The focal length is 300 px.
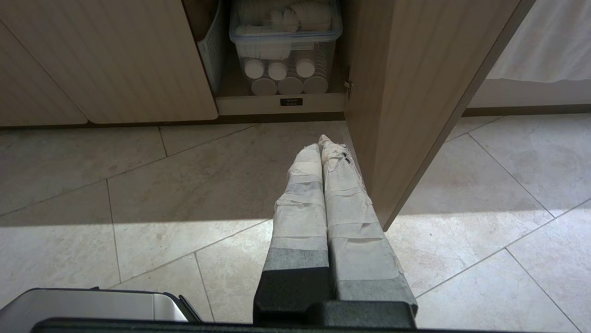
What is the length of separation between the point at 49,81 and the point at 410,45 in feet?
3.107

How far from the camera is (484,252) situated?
776 mm

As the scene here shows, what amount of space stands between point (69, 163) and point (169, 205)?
1.292 ft

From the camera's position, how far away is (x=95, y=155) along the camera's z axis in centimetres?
96.3

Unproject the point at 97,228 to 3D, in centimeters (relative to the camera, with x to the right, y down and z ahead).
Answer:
(-55.9, 17.2, 82.2)

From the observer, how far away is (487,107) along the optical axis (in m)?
1.007

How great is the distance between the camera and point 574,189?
879 millimetres

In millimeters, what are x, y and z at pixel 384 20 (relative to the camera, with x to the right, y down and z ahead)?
(163, -273, 550)

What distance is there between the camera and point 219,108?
0.966 metres

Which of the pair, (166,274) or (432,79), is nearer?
(432,79)

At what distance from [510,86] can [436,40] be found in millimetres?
718

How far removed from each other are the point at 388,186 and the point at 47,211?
951 millimetres

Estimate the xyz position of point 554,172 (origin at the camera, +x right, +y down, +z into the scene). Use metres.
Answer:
(0.801, 0.016, 0.913)

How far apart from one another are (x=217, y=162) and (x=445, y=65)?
0.725 meters

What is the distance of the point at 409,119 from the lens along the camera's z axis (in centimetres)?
50.0

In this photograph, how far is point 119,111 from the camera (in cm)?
93.1

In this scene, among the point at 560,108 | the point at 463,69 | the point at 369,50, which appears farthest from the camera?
the point at 560,108

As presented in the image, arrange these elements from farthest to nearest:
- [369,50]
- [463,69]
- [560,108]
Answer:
[560,108], [369,50], [463,69]

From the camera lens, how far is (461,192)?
0.877 meters

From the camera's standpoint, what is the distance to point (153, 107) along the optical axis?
921 millimetres

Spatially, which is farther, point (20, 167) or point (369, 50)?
point (20, 167)

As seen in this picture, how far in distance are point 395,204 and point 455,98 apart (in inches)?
11.34
